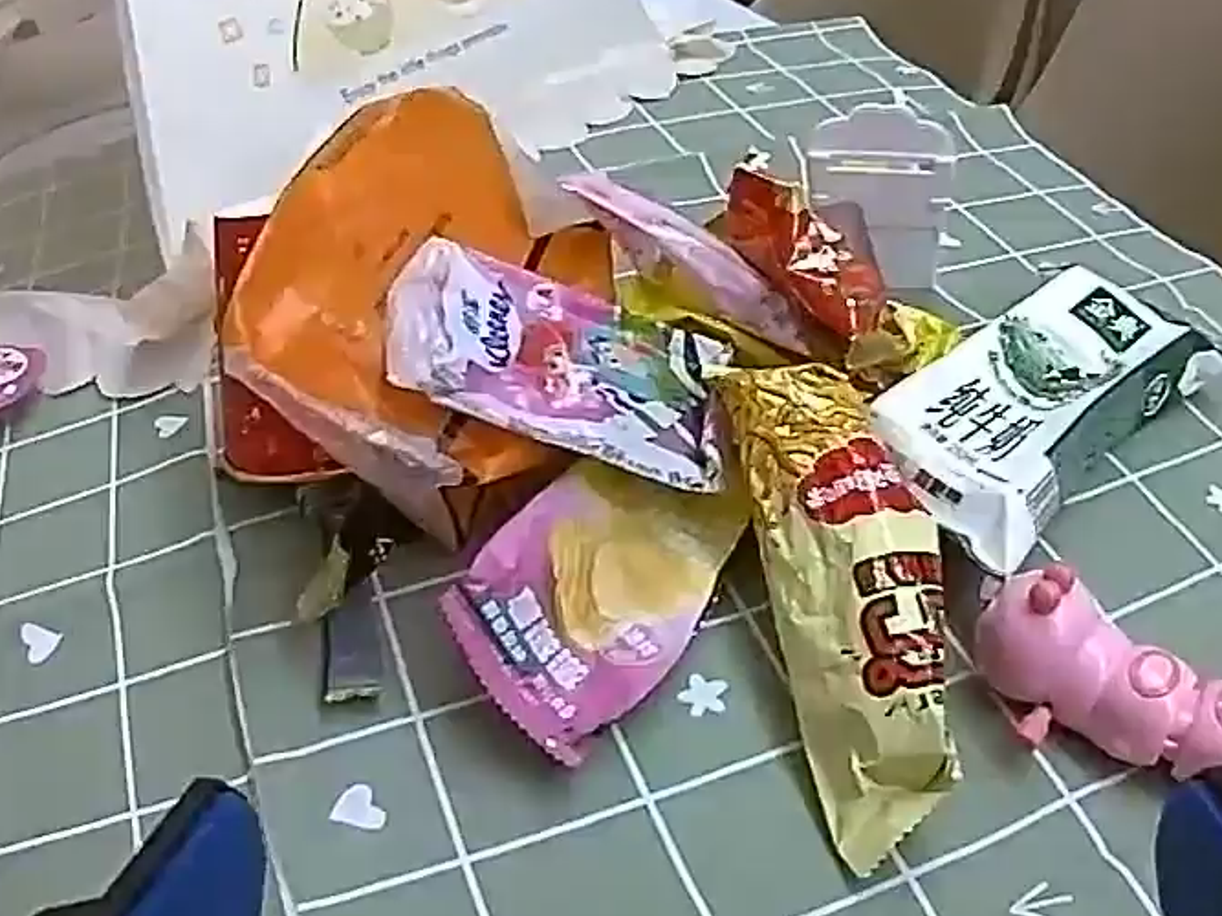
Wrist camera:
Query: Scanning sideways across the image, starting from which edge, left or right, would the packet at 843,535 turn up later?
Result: Left
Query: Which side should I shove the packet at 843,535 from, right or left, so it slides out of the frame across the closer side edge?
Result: Left
